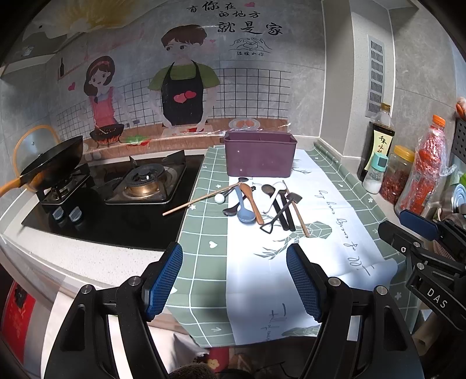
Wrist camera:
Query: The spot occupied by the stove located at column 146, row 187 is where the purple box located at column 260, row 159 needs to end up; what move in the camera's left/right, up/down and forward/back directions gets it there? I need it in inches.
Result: 11.5 to the left; 2.9 down; 1.7 back
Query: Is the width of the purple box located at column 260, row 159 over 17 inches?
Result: no
